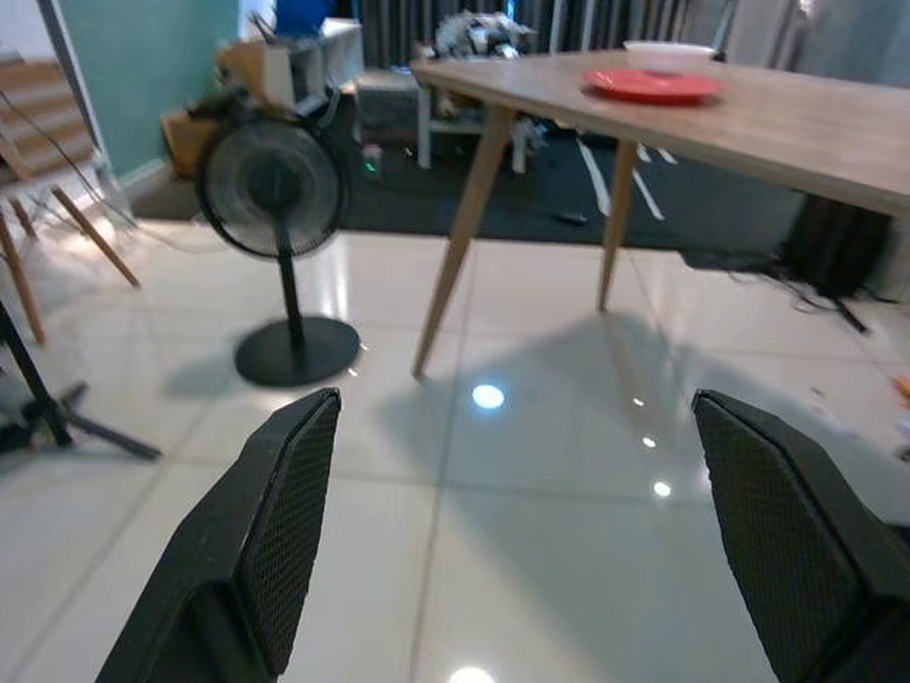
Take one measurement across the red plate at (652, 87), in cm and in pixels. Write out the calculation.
True size ≈ 17.5 cm
Opposite edges: (585, 82), (719, 93)
Apparent size = √((719 − 585)² + (93 − 82)²) = 134 px
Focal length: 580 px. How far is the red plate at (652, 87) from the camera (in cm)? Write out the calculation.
Distance = focal length × true size / apparent size = 580 × 17.5 / 134 = 75.7 cm
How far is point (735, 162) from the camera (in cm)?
58.1
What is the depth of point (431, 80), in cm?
90.8
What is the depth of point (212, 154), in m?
1.075
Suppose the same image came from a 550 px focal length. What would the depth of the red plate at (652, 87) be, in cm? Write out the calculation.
Distance = focal length × true size / apparent size = 550 × 17.5 / 134 = 71.8 cm
